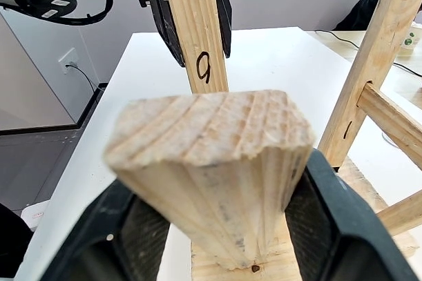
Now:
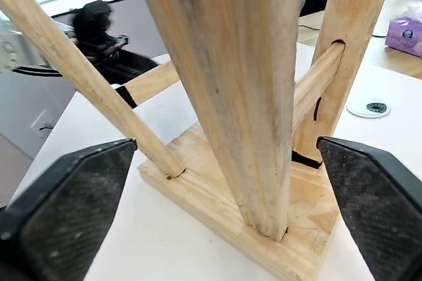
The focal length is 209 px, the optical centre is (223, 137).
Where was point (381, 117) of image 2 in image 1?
hidden
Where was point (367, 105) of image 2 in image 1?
hidden
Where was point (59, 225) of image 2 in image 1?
on the gripper
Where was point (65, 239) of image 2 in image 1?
on the gripper
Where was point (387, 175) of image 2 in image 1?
on the gripper
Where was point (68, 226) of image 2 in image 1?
on the gripper
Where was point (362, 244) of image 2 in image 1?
on the gripper
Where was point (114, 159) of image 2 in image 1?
on the gripper
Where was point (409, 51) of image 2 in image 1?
out of view
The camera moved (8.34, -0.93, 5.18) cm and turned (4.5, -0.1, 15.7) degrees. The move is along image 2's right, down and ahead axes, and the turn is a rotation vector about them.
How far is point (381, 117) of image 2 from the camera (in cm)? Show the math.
Match in image 1: hidden, so can't triangulate
Estimated depth: about 29.7 cm
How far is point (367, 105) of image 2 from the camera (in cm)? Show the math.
Match in image 1: hidden, so can't triangulate
Estimated depth: about 32.3 cm
